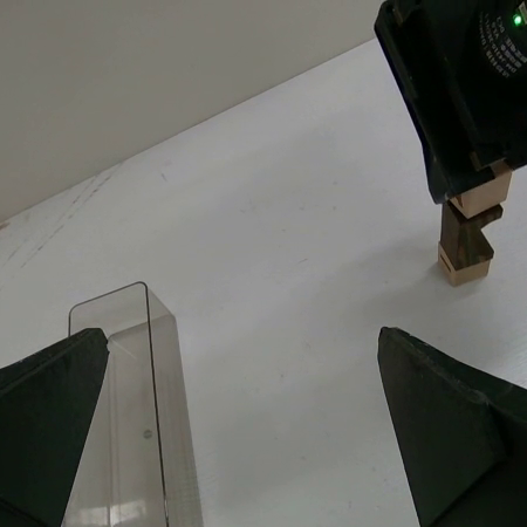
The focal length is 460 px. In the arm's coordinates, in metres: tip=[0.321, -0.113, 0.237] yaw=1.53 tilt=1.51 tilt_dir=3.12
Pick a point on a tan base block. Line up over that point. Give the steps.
Tan base block: pixel (478, 272)
Where the gripper would land: (341, 485)
Error right in the image: about 0.129 m
Error up in the image: about 0.145 m
Image right, in the arm's axes = (cos(yaw), sin(yaw)) = (cos(1.53), sin(1.53)) = (0.041, 0.999)
Image up, in the arm's axes = (-sin(yaw), cos(yaw)) = (-0.999, 0.041)
Move = error right * image right + error up * image up = 0.129 * (0.041, 0.999) + 0.145 * (-0.999, 0.041) = (-0.140, 0.135) m
Goal = tip + move = (0.321, -0.113) + (-0.140, 0.135) = (0.181, 0.022) m
Length of the move = sqrt((-0.140)^2 + 0.135^2) = 0.194 m
Lined up before moving (within 0.02 m)? 0.194 >= 0.02, so no
